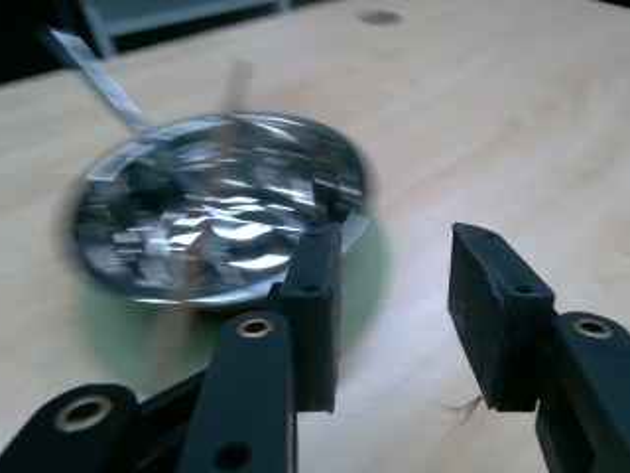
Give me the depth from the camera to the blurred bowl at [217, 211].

0.234 meters

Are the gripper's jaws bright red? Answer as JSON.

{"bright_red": false, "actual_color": "black"}

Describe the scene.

A black two-jaw gripper is open over a light wood-look table. To its left is a shiny metal bowl, blurred by motion, with a long utensil handle sticking out of it, sitting over a round pale green mat or plate. A dark area and a grey frame are visible at the top left, beyond the table.

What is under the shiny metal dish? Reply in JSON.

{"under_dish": "a round pale green mat or plate"}

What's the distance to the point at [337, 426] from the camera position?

0.171 meters

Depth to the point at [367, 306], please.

0.206 meters

